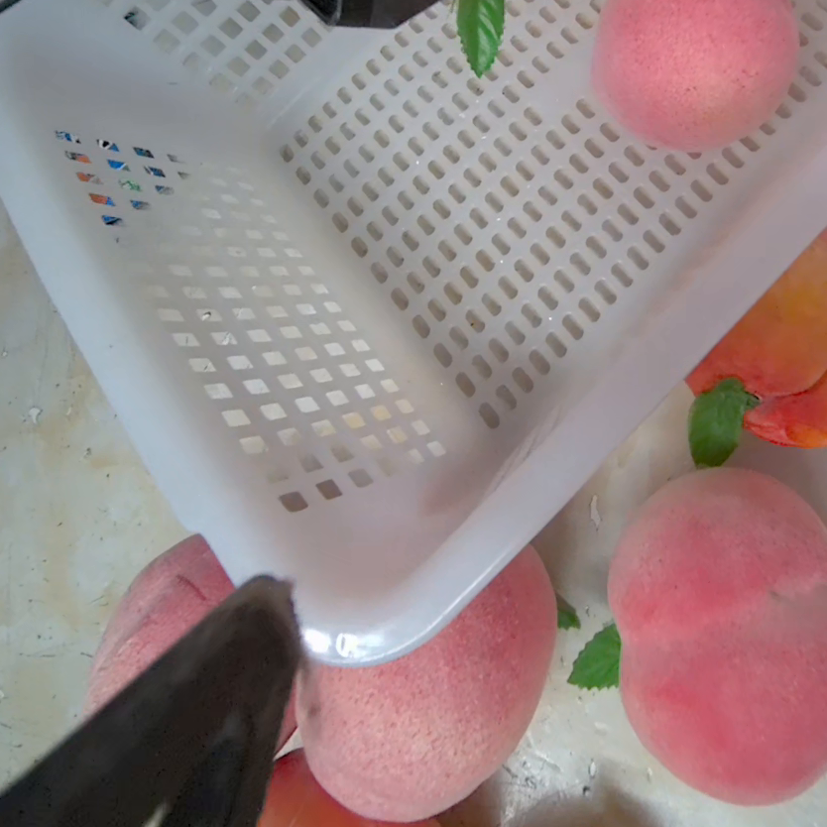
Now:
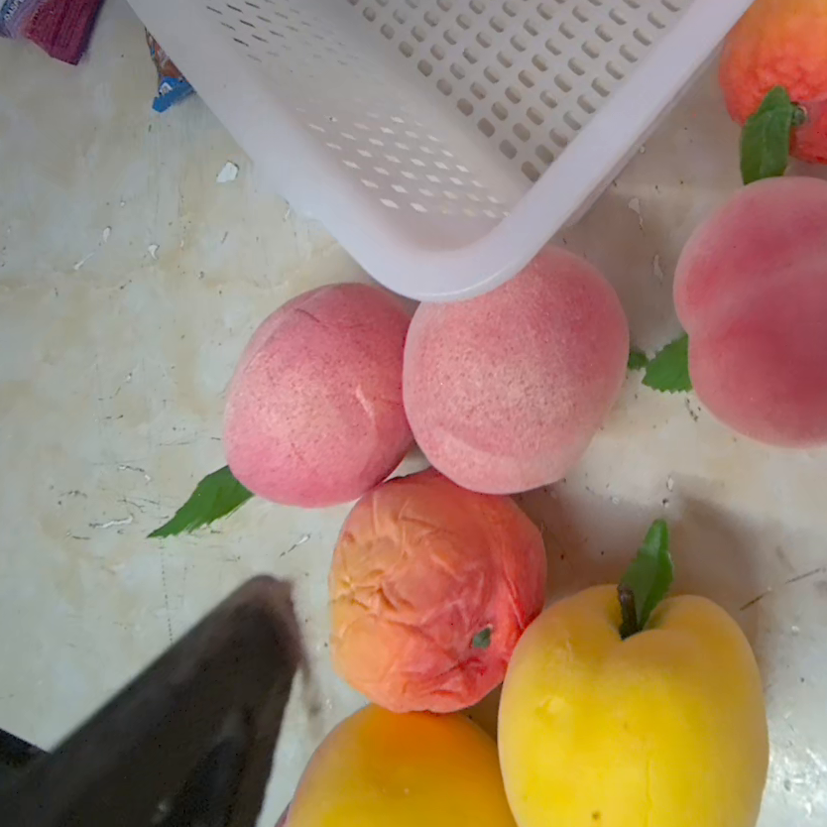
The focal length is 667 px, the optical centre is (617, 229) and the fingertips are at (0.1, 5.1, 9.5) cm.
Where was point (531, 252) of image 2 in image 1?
[445, 618]
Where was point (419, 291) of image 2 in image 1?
[318, 644]
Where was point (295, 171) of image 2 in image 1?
[172, 455]
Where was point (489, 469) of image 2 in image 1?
[386, 808]
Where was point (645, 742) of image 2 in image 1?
out of view
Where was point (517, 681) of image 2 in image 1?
out of view
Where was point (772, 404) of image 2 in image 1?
[708, 778]
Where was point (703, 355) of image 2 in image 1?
[635, 692]
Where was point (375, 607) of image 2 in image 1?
out of view
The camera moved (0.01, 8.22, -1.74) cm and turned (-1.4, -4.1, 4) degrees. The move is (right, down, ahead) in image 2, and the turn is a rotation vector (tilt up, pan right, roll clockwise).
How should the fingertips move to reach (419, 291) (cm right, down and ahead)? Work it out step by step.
In image 1: (318, 644)
Lens distortion: small
Corrected for the turn = (318, 644) rotated by (1.4, 4.1, -4) degrees = (405, 628)
Shift in y = 628 - 291 = 337 px
Pixels from centre = 628 - 229 = 399 px
Depth = (focal length * move down - pixels from centre * move ahead) / shift = (667 * 8.22 - 399 * (-1.74)) / 337 = (5482.74 - (-694.26)) / 337 = 6177 / 337 = 18.3 cm
Right of the camera = (x - centre x) * depth / focal length = (419 - 617) * 18.3 / 667 = -5.4 cm
Down from the camera = (y - centre y) * depth / focal length = (291 - 229) * 18.3 / 667 = 1.7 cm
Offset = (right, down, depth) - fingertips = (-5.4, 1.7, 18.3) - (0.1, 5.1, 9.5) = (-5.5, -3.4, 8.8) cm
Would the fingertips close on that exact spot? no
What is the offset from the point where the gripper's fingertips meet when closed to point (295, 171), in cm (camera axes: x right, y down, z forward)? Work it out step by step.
In image 1: (172, 455)
Lens distortion: small
Corrected for the turn = (172, 455) rotated by (1.4, 4.1, -4) degrees = (256, 455)
Shift in y = 455 - 171 = 284 px
Pixels from centre = 455 - 229 = 226 px
Depth = (focal length * move down - pixels from centre * move ahead) / shift = (667 * 8.22 - 226 * (-1.74)) / 284 = (5482.74 - (-393.24)) / 284 = 5875.98 / 284 = 20.7 cm
Right of the camera = (x - centre x) * depth / focal length = (295 - 617) * 20.7 / 667 = -10.0 cm
Down from the camera = (y - centre y) * depth / focal length = (171 - 229) * 20.7 / 667 = -1.8 cm
Offset = (right, down, depth) - fingertips = (-10.0, -1.8, 20.7) - (0.1, 5.1, 9.5) = (-10.1, -6.9, 11.2) cm
Would the fingertips close on that exact spot? no
